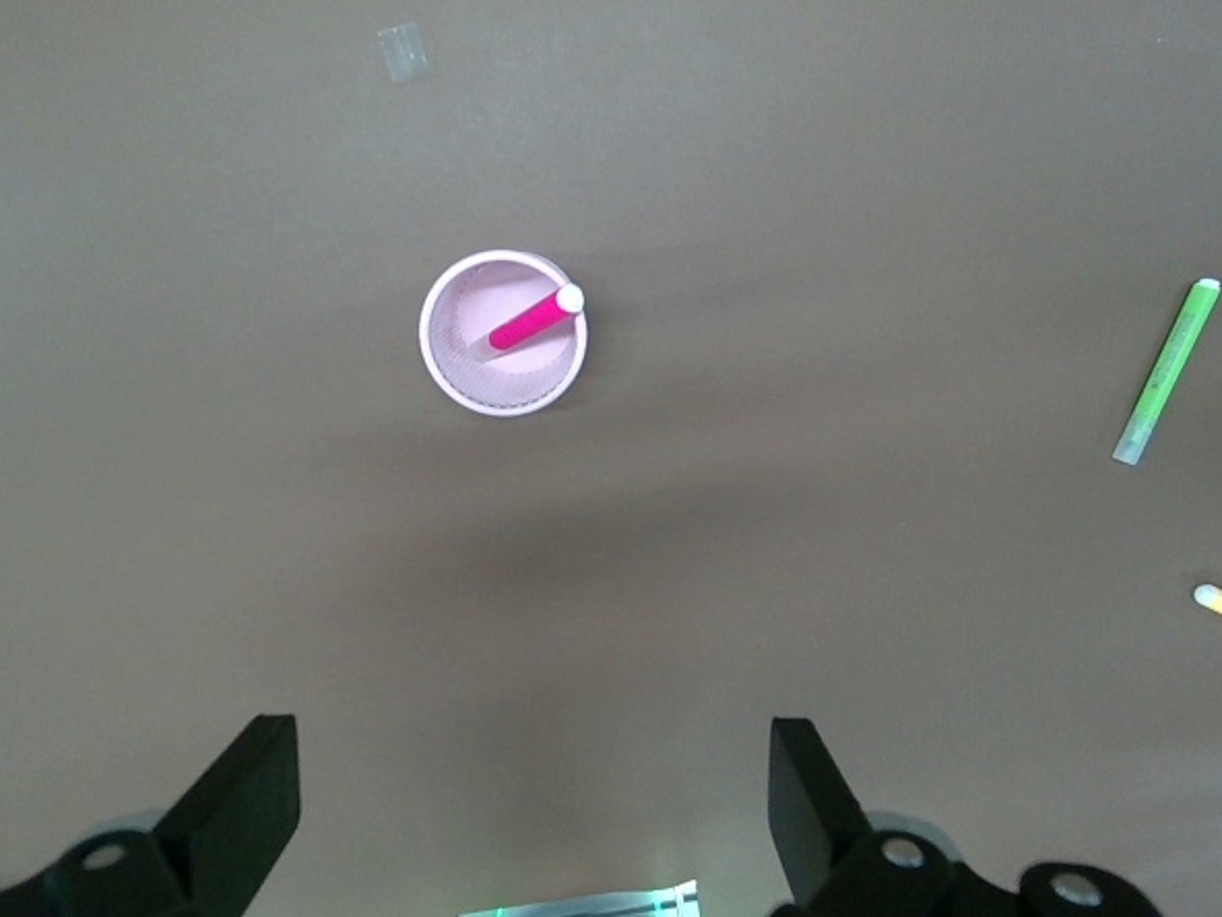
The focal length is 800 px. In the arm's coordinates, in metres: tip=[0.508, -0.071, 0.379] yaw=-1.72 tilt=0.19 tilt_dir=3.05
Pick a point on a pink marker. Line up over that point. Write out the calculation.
Pink marker: at (556, 306)
Spot straight below the gripper: (563, 401)
Offset right in the image ≈ -0.002 m
Offset up in the image ≈ 0.052 m
Image right, in the arm's axes = (cos(yaw), sin(yaw)) = (cos(-1.72), sin(-1.72)) = (-0.149, -0.989)
Image up, in the arm's axes = (-sin(yaw), cos(yaw)) = (0.989, -0.149)
Move = offset right × image right + offset up × image up = -0.002 × (-0.149, -0.989) + 0.052 × (0.989, -0.149) = (0.052, -0.006) m
New position = tip + move = (0.508, -0.071) + (0.052, -0.006) = (0.560, -0.077) m
Length of the move = √(0.052² + (-0.006)²) = 0.052 m
Lined up before the move (within 0.02 m)? 0.052 ≥ 0.02, so no
